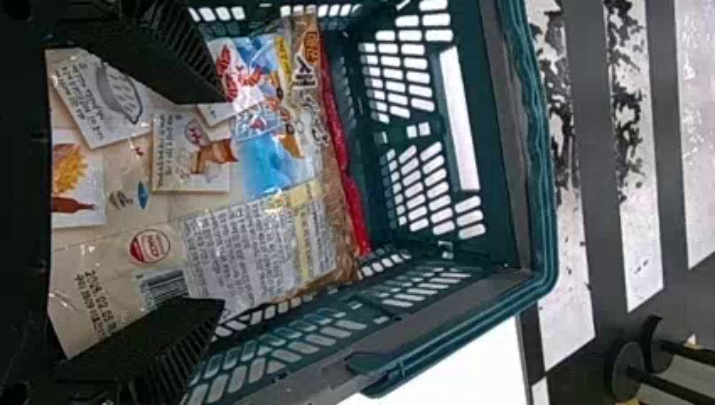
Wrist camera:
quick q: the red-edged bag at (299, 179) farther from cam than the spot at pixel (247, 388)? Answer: yep
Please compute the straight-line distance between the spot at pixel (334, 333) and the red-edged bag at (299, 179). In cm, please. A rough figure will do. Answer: Estimated: 12 cm.
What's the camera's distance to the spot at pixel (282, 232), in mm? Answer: 289 mm or so.
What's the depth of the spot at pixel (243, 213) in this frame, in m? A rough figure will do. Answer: Around 0.28 m.
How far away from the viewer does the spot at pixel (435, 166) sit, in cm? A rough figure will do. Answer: That's 32 cm.
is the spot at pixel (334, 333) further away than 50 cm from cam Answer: nope
